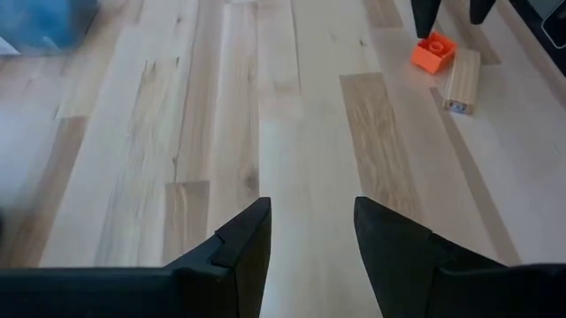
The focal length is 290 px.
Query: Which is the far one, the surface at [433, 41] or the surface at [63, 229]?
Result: the surface at [433, 41]
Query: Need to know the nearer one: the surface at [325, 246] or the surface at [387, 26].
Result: the surface at [325, 246]
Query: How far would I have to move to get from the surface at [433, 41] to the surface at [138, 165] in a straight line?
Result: around 32.4 cm
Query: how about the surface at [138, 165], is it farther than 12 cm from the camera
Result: yep
